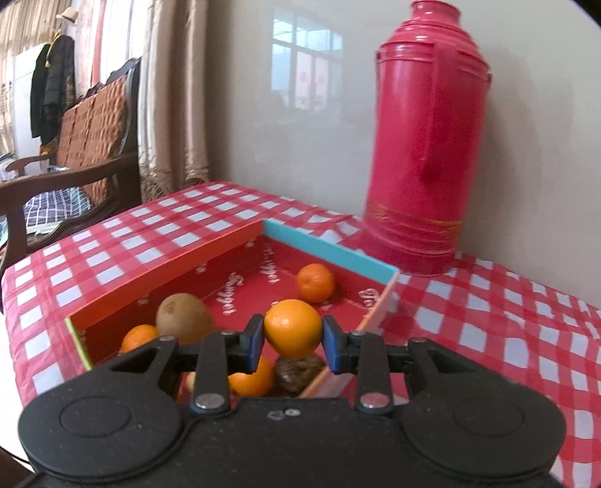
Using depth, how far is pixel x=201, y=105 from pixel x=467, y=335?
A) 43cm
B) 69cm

B)

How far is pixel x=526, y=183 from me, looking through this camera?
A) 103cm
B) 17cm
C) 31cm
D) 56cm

C)

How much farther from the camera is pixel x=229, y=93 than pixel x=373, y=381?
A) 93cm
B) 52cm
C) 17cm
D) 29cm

B)

